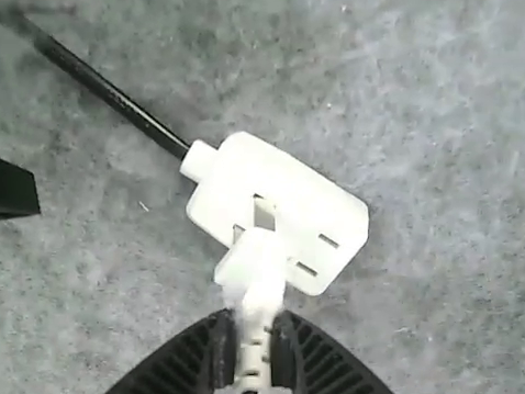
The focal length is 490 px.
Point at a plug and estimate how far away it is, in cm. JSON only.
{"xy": [255, 263], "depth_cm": 13.2}
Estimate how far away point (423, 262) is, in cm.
16.8
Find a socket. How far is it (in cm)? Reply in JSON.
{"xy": [291, 203], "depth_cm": 14.3}
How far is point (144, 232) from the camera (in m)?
0.17
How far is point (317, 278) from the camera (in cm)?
15.2
